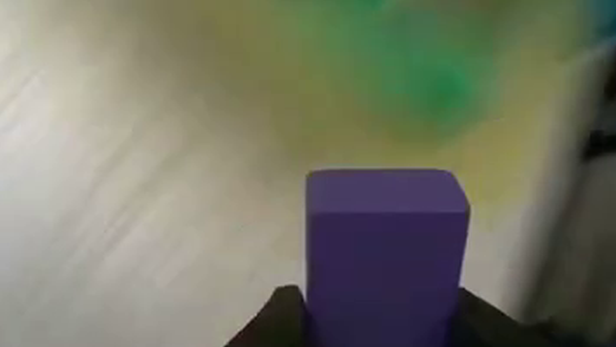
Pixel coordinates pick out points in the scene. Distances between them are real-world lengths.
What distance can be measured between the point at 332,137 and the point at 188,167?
0.204ft

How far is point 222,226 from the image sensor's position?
0.630 feet

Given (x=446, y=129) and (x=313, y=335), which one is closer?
(x=313, y=335)

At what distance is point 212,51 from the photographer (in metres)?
0.19

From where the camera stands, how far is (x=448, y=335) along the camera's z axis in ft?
0.29

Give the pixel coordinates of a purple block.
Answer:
(384, 332)

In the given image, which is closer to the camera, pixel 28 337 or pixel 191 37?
pixel 28 337

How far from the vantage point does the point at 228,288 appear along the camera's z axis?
7.52 inches

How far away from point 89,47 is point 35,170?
4.0 centimetres

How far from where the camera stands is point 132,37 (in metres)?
0.18

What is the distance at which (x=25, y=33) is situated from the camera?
0.16m

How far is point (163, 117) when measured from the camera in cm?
18.2

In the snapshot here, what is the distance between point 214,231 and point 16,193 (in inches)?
2.45

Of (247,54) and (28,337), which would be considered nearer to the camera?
(28,337)

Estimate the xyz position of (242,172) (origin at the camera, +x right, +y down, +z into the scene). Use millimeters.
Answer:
(-23, 0, 198)

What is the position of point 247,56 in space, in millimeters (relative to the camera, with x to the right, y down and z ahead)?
(-21, -41, 202)

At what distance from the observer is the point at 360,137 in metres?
0.23

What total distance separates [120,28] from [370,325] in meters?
0.13
